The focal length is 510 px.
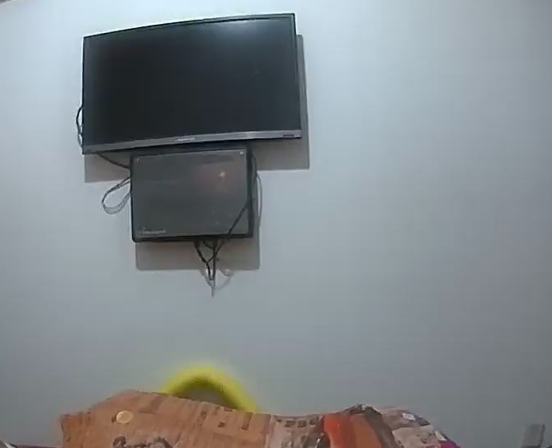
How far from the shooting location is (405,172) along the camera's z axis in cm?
166.4

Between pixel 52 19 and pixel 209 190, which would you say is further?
pixel 52 19

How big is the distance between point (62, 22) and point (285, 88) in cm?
90.4

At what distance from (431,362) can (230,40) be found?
1.26m

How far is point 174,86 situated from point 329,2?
2.043 ft

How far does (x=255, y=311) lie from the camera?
166.5 centimetres

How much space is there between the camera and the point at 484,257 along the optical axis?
1.64m

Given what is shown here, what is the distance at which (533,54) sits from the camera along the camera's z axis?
1.67 metres

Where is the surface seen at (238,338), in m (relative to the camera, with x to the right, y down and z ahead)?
(-0.123, 0.380, 1.665)

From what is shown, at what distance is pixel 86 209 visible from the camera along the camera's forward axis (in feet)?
5.58

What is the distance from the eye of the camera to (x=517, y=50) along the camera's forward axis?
65.65 inches

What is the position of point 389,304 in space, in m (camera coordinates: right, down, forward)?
(0.375, 0.254, 1.649)

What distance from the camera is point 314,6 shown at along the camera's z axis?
67.05 inches

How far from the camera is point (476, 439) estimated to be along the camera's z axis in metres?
1.62

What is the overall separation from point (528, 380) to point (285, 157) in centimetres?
115.7

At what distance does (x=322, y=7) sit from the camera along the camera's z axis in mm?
1702

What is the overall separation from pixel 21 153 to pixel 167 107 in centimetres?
59.6

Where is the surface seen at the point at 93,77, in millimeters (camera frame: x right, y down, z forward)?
(-605, -529, 1640)

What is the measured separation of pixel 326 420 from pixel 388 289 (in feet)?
2.34
